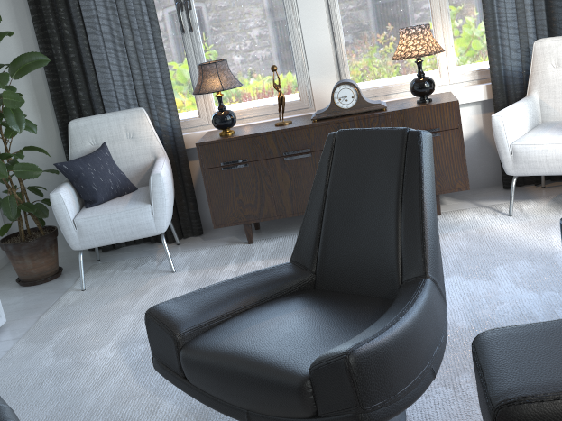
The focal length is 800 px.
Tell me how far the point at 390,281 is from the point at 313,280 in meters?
0.30

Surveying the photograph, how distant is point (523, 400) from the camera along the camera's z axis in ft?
5.17

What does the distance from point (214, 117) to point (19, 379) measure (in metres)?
1.76

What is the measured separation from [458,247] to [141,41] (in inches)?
83.4

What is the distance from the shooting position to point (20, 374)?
127 inches

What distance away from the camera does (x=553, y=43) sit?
13.7 feet

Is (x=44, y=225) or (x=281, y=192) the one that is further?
(x=44, y=225)

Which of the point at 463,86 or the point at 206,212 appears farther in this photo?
the point at 206,212

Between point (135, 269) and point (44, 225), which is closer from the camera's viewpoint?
point (135, 269)

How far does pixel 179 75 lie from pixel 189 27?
0.30 meters

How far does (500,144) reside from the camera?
3.95 metres

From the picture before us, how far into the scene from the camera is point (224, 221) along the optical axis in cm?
437

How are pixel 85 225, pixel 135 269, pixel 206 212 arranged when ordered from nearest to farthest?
pixel 85 225 < pixel 135 269 < pixel 206 212

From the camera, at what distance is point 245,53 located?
4631mm

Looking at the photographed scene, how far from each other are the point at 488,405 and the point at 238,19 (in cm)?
339

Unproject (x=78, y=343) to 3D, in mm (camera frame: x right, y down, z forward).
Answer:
(-866, 567, 3453)

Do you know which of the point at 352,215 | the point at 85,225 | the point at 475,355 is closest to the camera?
the point at 475,355

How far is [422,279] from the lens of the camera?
2.25 m

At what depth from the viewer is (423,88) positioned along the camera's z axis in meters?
4.15

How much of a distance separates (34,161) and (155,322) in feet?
9.44

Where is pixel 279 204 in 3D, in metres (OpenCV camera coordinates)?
(-0.01, -0.03, 4.32)

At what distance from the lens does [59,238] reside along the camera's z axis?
16.5ft

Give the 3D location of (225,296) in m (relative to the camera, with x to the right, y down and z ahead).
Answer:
(-0.17, 0.26, 2.46)
